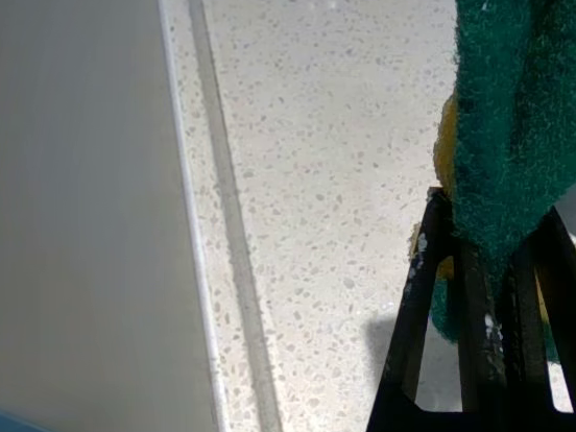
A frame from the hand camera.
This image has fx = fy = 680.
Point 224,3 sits 45.1 cm from the camera.
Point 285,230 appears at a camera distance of 37.2 cm.
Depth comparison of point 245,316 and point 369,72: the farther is point 369,72.
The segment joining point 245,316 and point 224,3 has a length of 22.7 cm.
